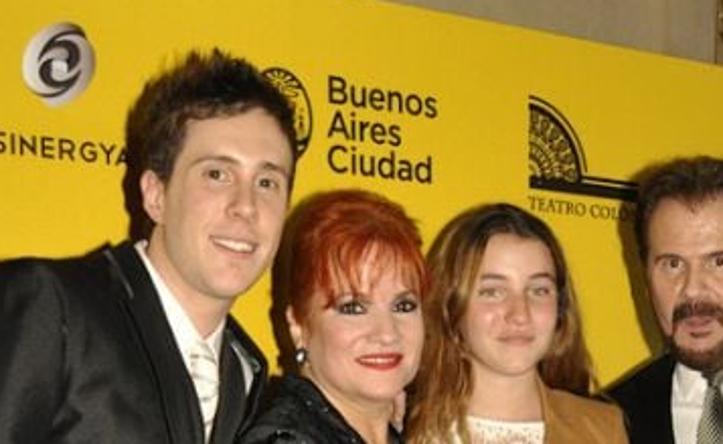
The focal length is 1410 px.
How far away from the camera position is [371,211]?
104 inches

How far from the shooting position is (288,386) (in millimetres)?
2566

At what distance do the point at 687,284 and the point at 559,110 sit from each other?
830 millimetres

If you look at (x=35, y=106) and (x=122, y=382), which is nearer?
(x=122, y=382)

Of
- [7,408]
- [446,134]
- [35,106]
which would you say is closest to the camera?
[7,408]

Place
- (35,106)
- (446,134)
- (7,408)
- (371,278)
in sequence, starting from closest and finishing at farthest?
(7,408)
(371,278)
(35,106)
(446,134)

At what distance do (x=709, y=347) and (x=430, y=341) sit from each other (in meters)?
0.70

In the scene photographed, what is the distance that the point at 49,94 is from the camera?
10.1 ft

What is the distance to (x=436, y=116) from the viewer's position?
12.0 feet

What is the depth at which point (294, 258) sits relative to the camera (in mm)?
2668

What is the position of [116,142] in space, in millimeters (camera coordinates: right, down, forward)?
(-551, -178, 3195)

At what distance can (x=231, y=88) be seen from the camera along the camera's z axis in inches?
101

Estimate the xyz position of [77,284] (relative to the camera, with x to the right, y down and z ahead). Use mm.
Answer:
(-469, 104, 2357)

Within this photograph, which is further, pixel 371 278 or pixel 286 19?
pixel 286 19

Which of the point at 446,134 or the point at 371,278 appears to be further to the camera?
the point at 446,134

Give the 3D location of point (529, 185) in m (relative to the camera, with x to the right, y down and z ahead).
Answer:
(0.46, -0.10, 3.86)

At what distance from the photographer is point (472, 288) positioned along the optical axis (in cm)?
294

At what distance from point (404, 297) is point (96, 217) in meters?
0.89

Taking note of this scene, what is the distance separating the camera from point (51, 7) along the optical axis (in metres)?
3.08

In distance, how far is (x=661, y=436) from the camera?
3.21 m

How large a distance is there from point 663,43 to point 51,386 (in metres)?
3.28

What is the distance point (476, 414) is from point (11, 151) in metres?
1.14

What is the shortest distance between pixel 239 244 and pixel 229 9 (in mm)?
986
